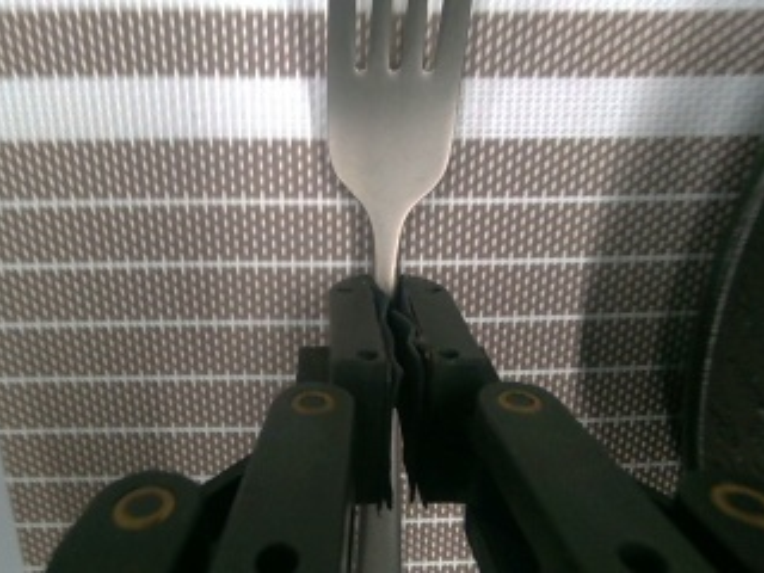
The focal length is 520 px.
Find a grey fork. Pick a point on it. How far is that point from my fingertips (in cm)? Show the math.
Where the fingertips would meet: at (379, 316), depth ≈ 11.2 cm
Grey fork: at (392, 106), depth ≈ 9.6 cm
Forward = object depth − fingertip depth = 9.6 − 11.2 = -1.6 cm
Right of the fingertips ≈ 0.1 cm
Down from the fingertips ≈ -4.0 cm
Straight-line distance = √(forward² + right² + down²) = √((-1.6)² + 0.1² + (-4.0)²) = 4.3 cm
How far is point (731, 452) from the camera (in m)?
0.104
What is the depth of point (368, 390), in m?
0.073
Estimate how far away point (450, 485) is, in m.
0.079
